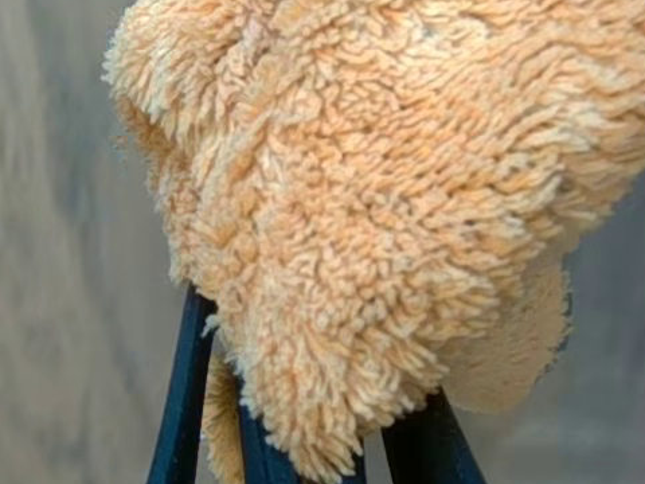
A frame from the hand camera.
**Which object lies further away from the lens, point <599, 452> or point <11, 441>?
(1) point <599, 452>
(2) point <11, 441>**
2

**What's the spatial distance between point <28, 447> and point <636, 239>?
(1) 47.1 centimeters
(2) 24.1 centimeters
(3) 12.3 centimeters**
2

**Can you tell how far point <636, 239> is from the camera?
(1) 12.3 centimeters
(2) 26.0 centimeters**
2

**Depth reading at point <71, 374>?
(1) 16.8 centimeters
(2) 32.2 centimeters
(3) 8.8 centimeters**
2

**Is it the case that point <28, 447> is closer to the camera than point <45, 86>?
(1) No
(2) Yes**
1

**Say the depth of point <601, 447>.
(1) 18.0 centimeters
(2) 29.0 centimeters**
2

